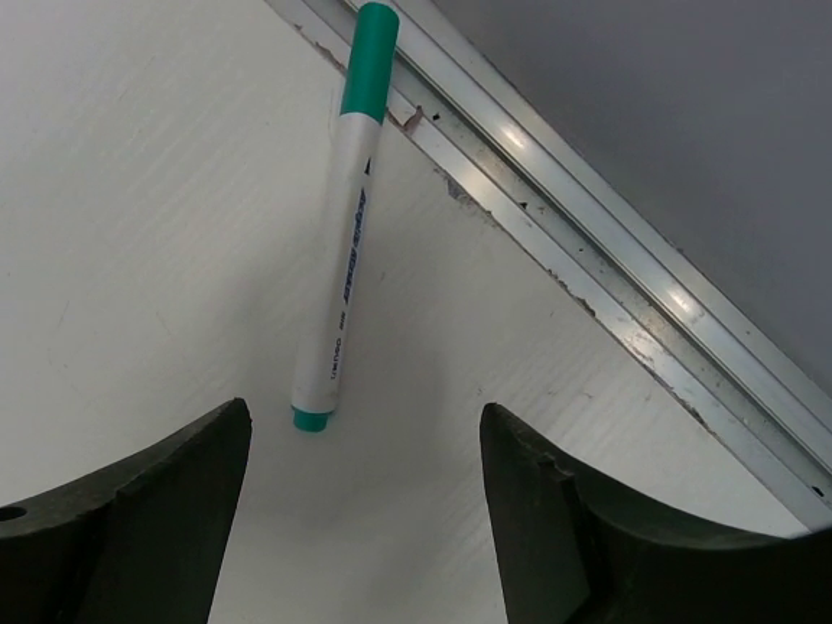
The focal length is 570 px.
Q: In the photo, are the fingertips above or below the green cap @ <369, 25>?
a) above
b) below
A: b
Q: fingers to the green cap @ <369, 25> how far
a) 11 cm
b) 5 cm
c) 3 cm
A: a
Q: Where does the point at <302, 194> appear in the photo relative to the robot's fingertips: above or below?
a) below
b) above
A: b
